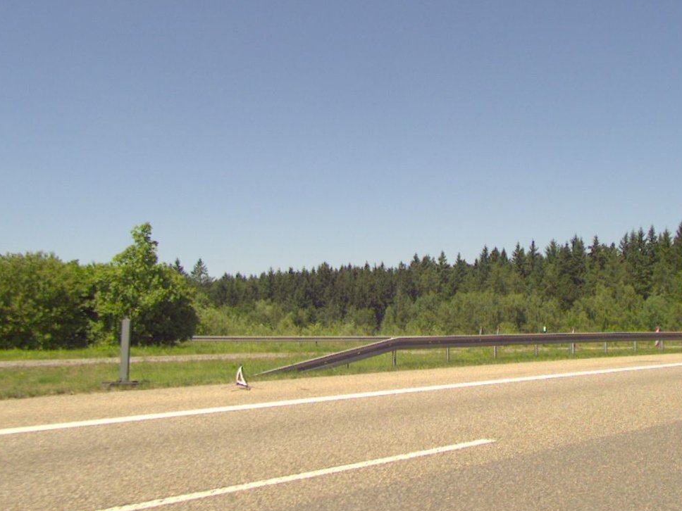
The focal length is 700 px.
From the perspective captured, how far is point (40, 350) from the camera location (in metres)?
24.7

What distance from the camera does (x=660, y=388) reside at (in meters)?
12.4

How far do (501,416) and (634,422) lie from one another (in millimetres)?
1664

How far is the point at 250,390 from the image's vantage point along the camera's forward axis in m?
12.2

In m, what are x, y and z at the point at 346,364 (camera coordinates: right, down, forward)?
(0.14, 2.46, 16.09)

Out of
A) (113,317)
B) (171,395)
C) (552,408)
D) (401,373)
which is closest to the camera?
(552,408)

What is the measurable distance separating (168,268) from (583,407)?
19935mm

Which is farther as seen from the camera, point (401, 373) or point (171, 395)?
point (401, 373)

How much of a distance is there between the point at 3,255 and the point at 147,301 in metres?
5.43

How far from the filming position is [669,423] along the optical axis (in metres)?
8.60

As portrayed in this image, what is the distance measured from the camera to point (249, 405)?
10.3 m

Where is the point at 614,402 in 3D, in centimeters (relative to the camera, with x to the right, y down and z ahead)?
(427, 220, 1068)

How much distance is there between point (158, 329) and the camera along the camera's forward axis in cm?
2656

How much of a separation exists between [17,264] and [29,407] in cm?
1758

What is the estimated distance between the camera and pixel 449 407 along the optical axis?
1014 centimetres

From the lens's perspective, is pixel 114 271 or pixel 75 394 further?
pixel 114 271

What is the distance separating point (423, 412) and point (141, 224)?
64.3 feet

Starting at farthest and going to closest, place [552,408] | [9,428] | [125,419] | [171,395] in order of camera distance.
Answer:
1. [171,395]
2. [552,408]
3. [125,419]
4. [9,428]

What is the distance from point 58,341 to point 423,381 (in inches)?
708

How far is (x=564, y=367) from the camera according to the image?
672 inches

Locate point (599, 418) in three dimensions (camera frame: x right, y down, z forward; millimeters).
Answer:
(3388, 2060, 8968)

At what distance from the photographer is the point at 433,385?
42.4 ft

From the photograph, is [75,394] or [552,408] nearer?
[552,408]
